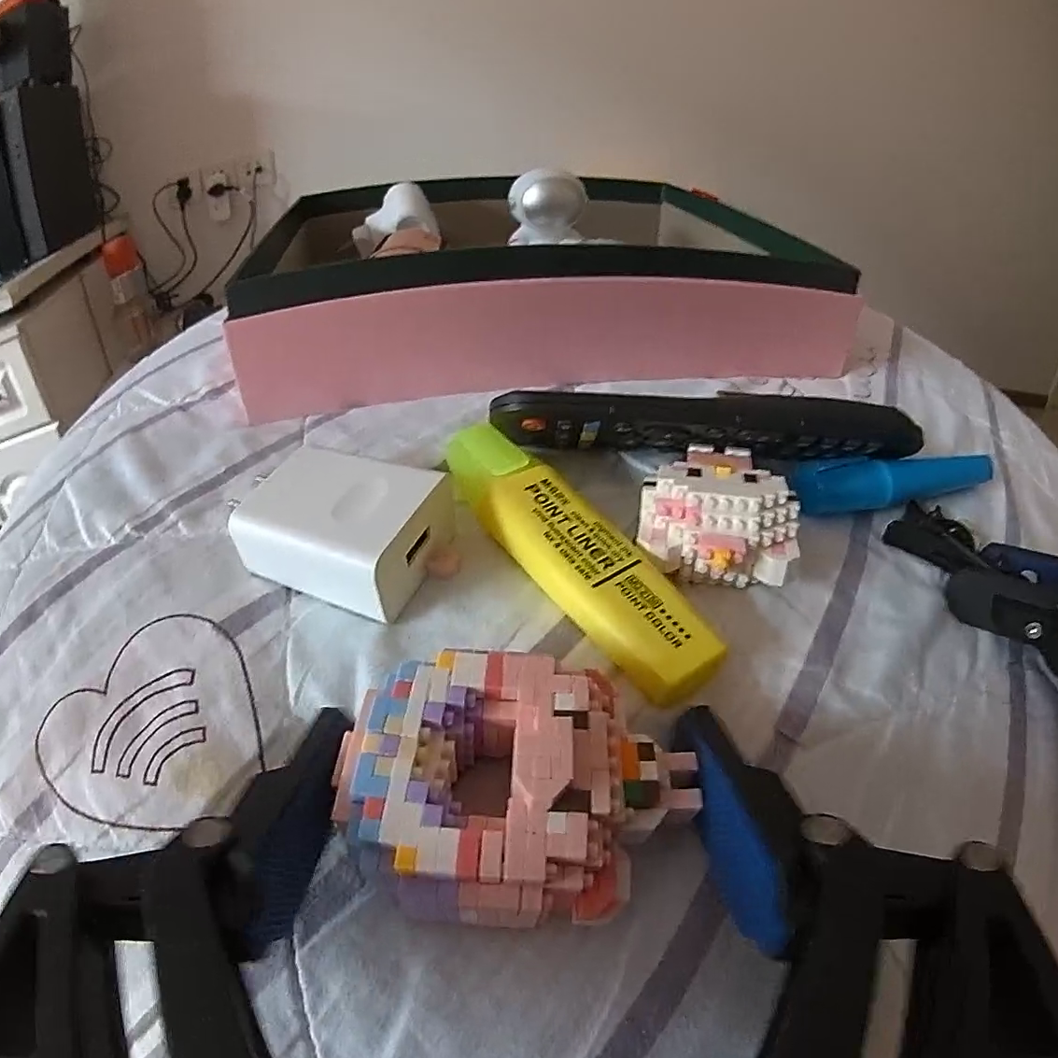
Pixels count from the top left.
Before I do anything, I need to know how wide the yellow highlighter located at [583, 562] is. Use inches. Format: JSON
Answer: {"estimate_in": 0.9}
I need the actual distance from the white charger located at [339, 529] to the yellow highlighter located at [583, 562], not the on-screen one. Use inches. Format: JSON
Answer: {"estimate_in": 2.3}
